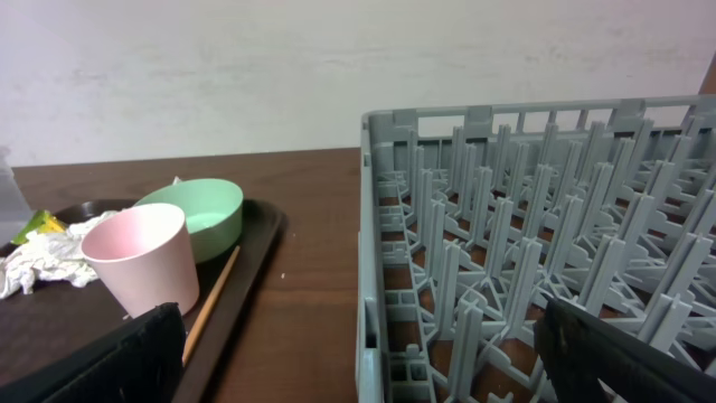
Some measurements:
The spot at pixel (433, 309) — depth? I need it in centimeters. 30.9 cm
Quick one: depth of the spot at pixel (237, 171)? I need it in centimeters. 56.3 cm
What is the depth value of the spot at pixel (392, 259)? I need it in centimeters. 36.1 cm
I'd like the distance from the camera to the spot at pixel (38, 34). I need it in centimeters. 53.5 cm
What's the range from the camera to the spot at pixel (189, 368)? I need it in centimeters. 26.4 cm
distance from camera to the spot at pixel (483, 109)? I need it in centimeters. 43.9 cm
